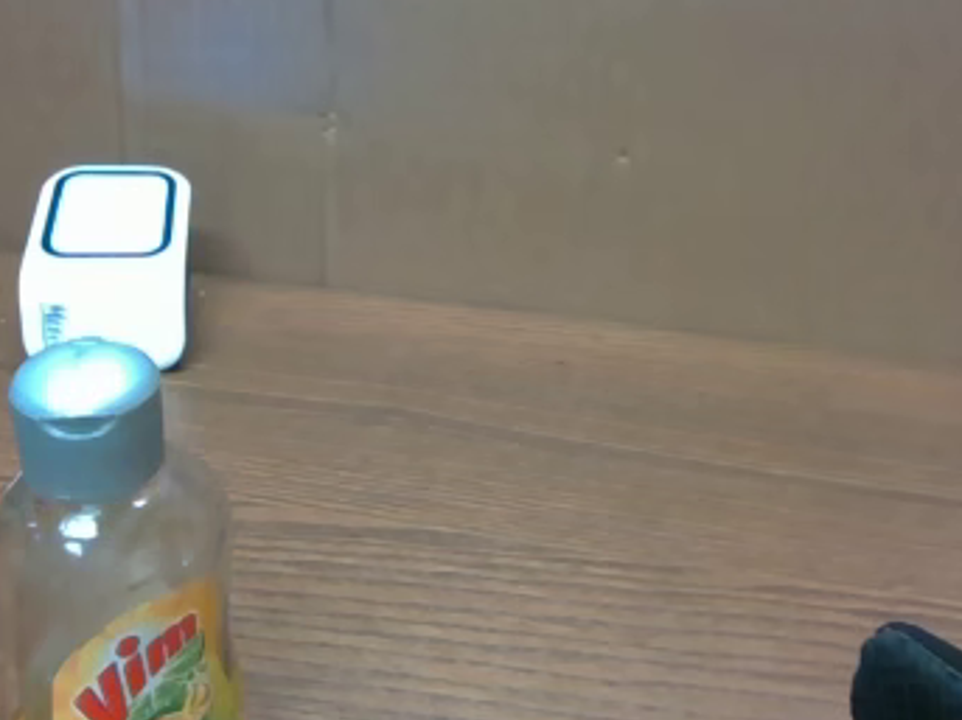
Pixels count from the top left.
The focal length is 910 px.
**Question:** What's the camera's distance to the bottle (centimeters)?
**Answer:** 20.5 cm

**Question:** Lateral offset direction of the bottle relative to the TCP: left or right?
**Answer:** left

